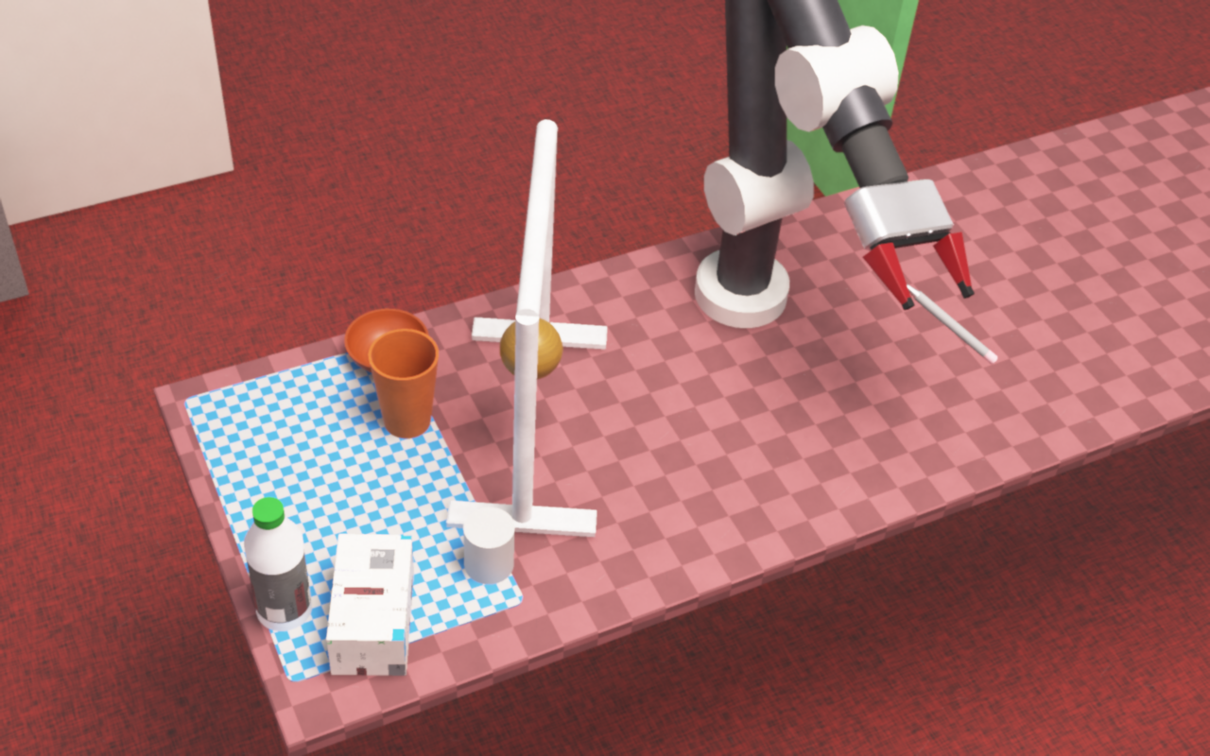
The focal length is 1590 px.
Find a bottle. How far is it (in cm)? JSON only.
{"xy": [277, 567], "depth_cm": 153.8}
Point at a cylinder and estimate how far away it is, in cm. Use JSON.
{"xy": [489, 545], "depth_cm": 162.5}
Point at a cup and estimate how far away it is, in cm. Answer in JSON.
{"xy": [405, 394], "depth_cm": 173.0}
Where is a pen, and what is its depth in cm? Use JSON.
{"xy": [953, 325], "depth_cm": 159.9}
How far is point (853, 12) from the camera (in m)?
3.026
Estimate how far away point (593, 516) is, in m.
1.724
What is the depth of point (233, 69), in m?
3.513
